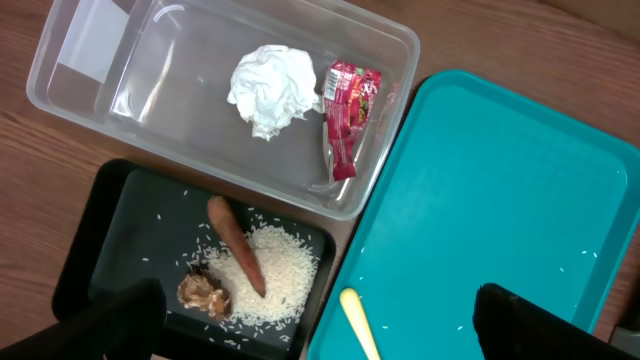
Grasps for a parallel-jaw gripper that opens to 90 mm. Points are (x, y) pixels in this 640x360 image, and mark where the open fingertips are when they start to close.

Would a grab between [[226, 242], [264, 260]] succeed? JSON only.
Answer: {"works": false, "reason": "finger_hits_object"}

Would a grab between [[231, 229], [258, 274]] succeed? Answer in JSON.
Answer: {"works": false, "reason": "too_narrow"}

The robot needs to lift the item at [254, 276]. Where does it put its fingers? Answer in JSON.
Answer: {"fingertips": [[228, 257], [259, 239]]}

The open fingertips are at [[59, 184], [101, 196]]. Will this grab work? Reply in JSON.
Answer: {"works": false, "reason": "finger_hits_object"}

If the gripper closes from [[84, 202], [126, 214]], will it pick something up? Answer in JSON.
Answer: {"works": true}

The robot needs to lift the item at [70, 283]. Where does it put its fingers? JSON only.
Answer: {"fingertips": [[72, 233], [115, 245]]}

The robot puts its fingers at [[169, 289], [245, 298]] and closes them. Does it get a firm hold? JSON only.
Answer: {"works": true}

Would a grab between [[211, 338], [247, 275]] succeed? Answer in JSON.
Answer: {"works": false, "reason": "slips"}

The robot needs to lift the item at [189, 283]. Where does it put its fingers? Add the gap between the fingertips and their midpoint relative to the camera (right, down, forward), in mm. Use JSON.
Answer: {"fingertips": [[197, 315], [222, 271]], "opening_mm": 57, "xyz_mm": [-130, 131, 377]}

